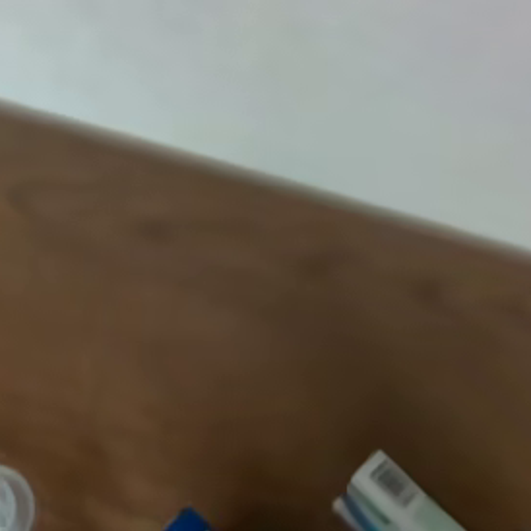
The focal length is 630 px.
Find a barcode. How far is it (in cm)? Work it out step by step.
Position in the image: (388, 475)
Endpoints: (378, 466), (411, 499)
Size in pixels = sqrt((411 - 378)^2 + (499 - 466)^2) = 47 px
True size: about 2.4 cm
Distance = focal length * true size / size in pixels = 630 * 2.4 / 47 = 32.2 cm
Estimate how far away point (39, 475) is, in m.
0.374
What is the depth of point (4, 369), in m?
0.413
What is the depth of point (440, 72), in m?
0.437
